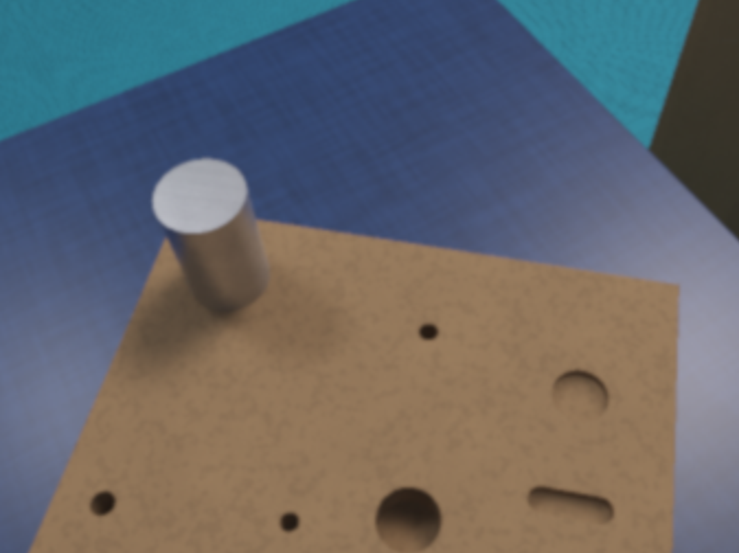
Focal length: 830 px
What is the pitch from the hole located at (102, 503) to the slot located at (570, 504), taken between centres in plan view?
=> approximately 16.6 cm
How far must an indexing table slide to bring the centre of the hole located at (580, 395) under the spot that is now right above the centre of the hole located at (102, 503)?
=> approximately 17.8 cm
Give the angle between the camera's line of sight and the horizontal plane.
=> approximately 57°
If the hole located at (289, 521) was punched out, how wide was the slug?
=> approximately 0.7 cm
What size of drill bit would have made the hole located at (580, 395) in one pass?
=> approximately 2.1 cm
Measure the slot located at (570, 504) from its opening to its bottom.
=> approximately 0.6 cm
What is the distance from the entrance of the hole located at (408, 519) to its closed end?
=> approximately 1.6 cm
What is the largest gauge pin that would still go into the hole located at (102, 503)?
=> approximately 0.9 cm
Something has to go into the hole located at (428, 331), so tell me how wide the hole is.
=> approximately 0.8 cm
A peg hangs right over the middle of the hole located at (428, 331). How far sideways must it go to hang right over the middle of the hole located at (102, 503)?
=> approximately 13.5 cm
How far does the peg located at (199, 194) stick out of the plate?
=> approximately 5.5 cm
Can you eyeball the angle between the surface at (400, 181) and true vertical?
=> approximately 90°
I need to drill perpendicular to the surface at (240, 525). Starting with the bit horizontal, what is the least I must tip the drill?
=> approximately 90°
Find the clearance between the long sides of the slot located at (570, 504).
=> approximately 1.0 cm
